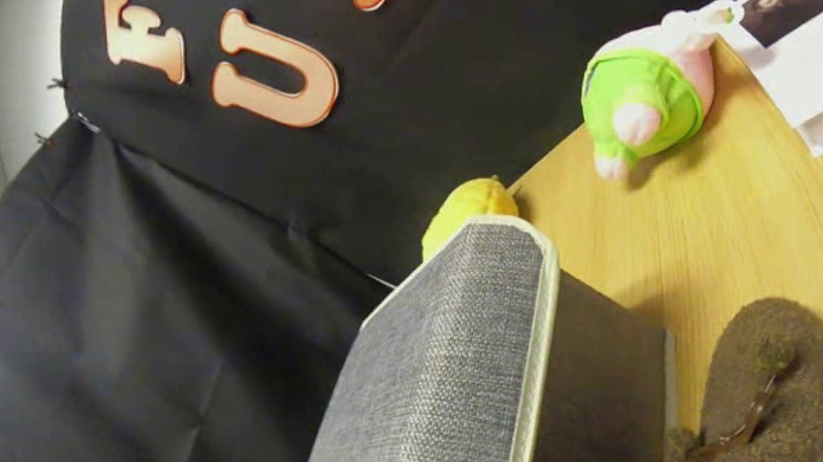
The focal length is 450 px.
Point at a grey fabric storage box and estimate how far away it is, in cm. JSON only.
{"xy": [505, 390], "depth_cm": 16.9}
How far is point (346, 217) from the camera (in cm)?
105.6
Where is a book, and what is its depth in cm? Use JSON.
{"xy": [808, 27], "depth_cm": 23.0}
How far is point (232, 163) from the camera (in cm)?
96.0
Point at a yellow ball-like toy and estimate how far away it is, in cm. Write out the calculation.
Location: (482, 196)
Opposite edges: (426, 230), (507, 191)
Size in the image = sqrt((507 - 426)^2 + (230 - 191)^2) = 90 px
Physical size: about 12.3 cm
Depth = focal length * physical size / size in the image = 450 * 12.3 / 90 = 61.5 cm
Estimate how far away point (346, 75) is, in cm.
69.4
